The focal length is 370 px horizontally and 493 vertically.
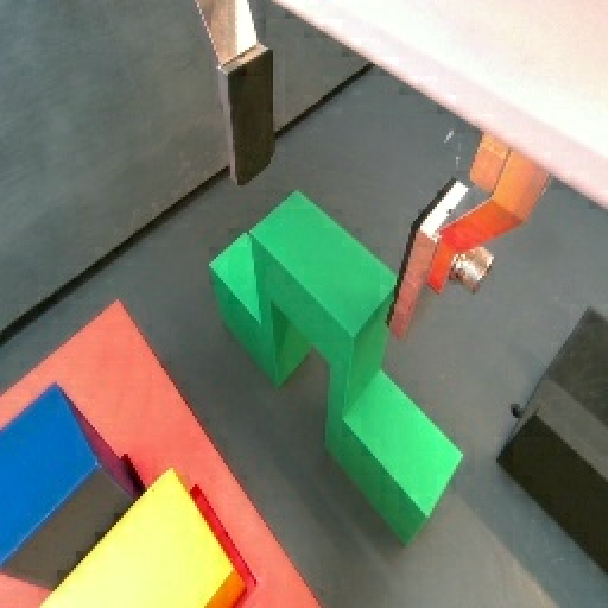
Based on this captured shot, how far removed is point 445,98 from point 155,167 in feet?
0.92

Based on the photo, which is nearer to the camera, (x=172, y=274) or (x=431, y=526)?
(x=431, y=526)

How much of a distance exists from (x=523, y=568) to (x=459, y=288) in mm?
141

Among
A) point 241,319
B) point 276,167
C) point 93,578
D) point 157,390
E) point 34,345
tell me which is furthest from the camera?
point 276,167

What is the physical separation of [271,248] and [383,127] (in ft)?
0.86

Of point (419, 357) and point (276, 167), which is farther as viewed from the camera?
point (276, 167)

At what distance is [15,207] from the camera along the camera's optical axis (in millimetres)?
256

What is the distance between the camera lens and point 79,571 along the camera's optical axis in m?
0.12

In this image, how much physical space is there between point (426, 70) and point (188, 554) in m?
0.12

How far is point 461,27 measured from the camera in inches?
2.47

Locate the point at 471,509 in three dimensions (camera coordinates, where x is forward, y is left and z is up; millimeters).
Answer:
(204, -97, -84)

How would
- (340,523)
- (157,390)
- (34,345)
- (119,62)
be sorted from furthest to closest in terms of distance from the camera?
(119,62) → (34,345) → (340,523) → (157,390)

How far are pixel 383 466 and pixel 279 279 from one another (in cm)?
8.1

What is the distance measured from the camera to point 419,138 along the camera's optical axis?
0.36m

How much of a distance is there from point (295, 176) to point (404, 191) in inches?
3.85

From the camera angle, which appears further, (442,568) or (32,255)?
(32,255)

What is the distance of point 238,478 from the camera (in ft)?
0.70

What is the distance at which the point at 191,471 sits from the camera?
16.3cm

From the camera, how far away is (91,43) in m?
0.28

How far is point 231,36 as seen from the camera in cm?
14.7

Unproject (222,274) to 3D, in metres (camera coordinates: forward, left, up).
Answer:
(0.227, 0.046, 0.015)

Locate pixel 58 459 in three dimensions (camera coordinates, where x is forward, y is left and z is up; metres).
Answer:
(0.110, 0.071, -0.034)

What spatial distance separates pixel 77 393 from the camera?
0.593ft
